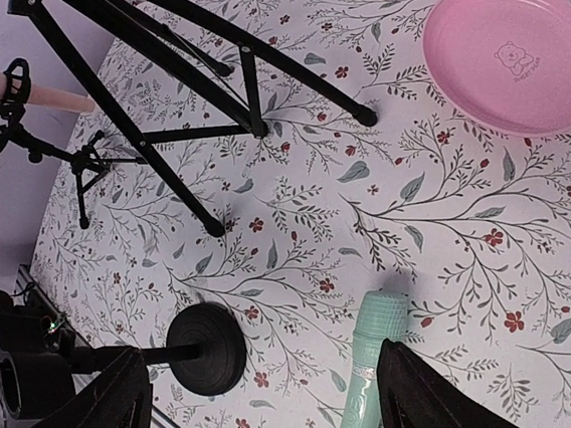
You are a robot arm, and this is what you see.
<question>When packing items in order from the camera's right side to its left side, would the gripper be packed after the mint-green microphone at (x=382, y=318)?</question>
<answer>Yes</answer>
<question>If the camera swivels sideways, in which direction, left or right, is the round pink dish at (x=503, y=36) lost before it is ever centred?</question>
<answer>Left</answer>
